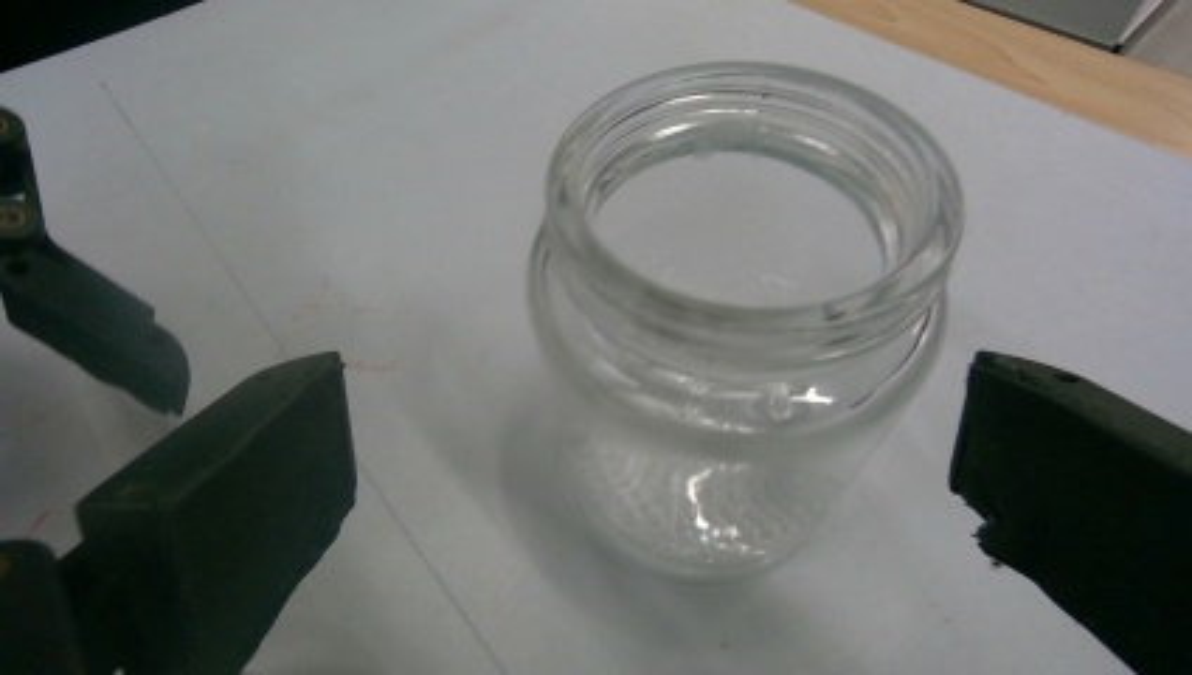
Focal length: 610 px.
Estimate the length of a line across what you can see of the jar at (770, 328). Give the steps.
Actual size ~ 13.1 cm
Opposite edges: (529, 285), (933, 358)
Size in the image = sqrt((933 - 529)**2 + (358 - 285)**2) = 411 px
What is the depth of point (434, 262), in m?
0.226
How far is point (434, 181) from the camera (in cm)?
25.3
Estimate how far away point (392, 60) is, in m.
0.308
